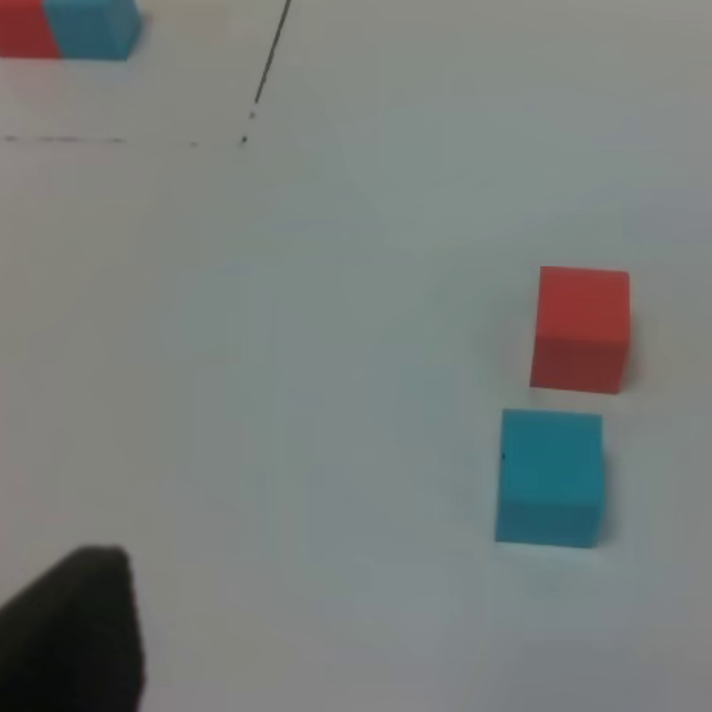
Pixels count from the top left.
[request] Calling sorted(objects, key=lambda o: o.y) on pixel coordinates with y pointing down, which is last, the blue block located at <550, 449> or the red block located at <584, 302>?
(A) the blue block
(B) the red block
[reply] (A) the blue block
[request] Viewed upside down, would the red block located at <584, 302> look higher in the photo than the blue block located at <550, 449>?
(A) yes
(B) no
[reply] (B) no
